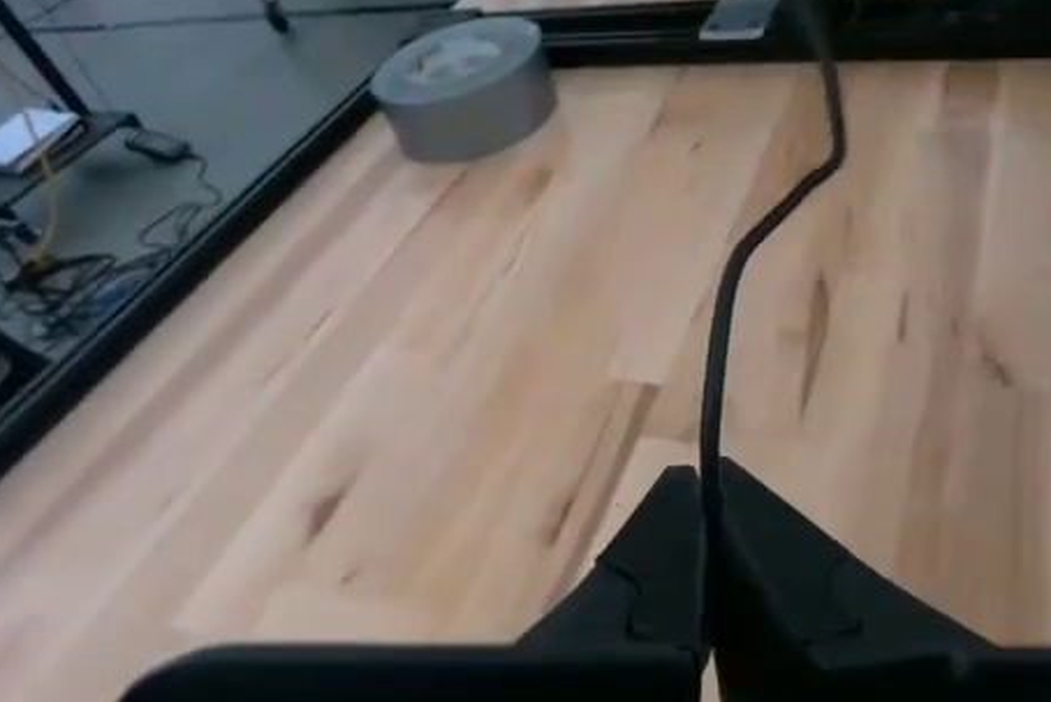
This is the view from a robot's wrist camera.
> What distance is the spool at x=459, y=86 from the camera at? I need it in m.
Its depth is about 0.537 m.
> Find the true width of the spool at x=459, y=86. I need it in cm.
12.3 cm or so.
